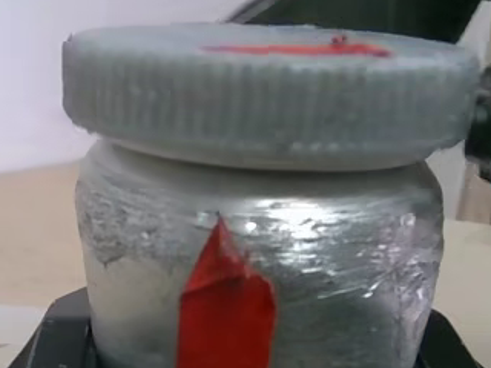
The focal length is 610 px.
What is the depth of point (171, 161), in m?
0.06
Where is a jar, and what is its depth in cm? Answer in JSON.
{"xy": [290, 135], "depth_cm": 5.6}
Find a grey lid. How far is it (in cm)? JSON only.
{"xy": [212, 94], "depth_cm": 5.5}
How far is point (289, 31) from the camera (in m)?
0.08
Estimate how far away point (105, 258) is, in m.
0.07
